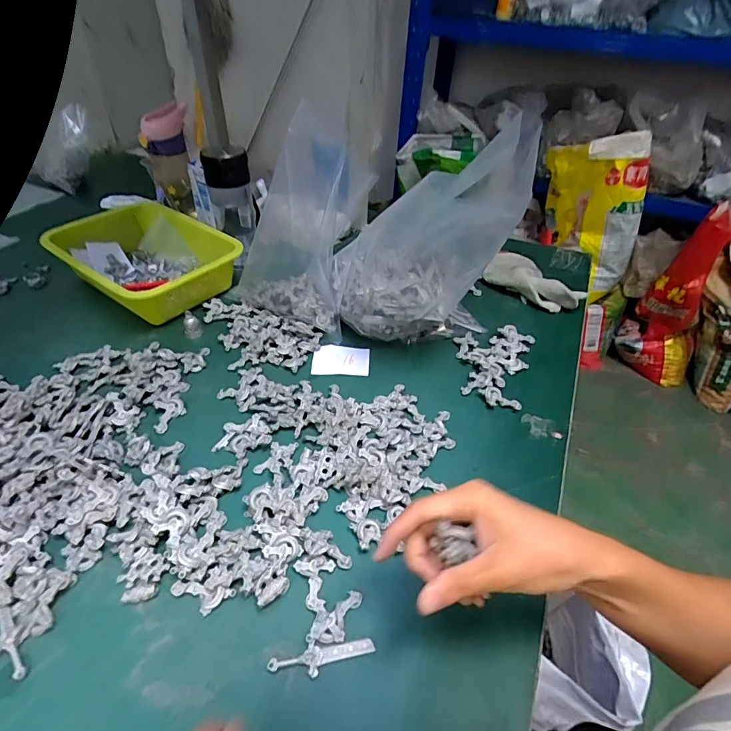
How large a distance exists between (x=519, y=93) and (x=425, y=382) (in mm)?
1852

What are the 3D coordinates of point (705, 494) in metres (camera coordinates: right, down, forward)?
(1.005, 0.381, 1.273)

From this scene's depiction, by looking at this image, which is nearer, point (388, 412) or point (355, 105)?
point (388, 412)

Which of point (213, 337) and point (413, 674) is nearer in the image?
point (413, 674)

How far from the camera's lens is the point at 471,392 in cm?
52.8

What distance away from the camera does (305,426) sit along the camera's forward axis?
47.7cm

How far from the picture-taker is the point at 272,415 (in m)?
0.486

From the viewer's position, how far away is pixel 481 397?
0.521 m

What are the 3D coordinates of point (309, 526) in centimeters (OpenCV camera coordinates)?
(-5.1, 14.9, 39.9)

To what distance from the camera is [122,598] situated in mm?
346

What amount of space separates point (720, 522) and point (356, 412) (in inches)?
50.34

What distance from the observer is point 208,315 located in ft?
2.100

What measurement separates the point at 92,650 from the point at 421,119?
7.243 feet

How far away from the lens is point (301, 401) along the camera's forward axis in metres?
0.500

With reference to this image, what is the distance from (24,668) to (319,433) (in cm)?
29.4

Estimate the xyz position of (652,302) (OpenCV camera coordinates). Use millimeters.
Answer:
(999, -219, 1498)

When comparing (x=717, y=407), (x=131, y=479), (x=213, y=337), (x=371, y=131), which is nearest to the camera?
(x=131, y=479)

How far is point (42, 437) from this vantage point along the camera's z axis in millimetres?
425

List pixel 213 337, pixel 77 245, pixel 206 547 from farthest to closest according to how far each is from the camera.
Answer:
pixel 77 245
pixel 213 337
pixel 206 547

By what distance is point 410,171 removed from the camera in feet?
6.183

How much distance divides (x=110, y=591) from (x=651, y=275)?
1925 millimetres

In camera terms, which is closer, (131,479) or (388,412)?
(131,479)

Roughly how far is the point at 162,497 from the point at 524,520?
1.030ft
